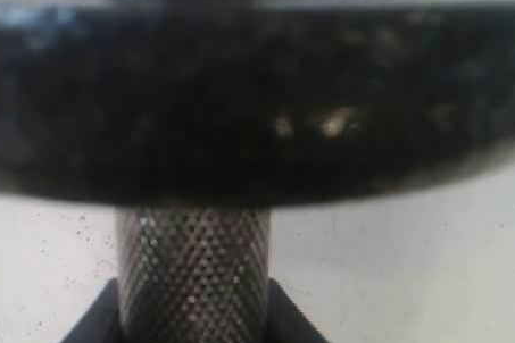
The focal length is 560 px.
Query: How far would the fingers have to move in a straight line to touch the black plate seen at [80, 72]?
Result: 2.4 inches
